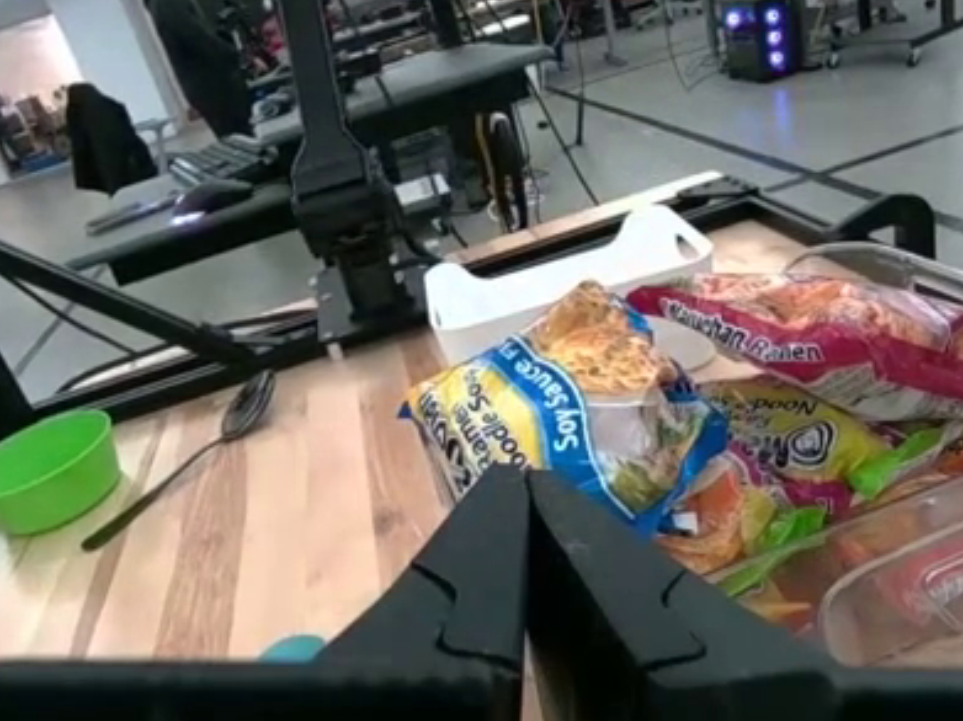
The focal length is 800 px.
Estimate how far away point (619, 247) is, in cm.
64.3
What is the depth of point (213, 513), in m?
0.561
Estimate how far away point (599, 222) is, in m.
0.825
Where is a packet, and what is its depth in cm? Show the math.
Pixel: (902, 358)
Edge pixels: (835, 403), (865, 284)
Size in the image = sqrt((865 - 835)**2 + (403 - 284)**2) = 123 px
Actual size ~ 4.5 cm
Depth = focal length * actual size / size in the image = 800 * 4.5 / 123 = 29.3 cm
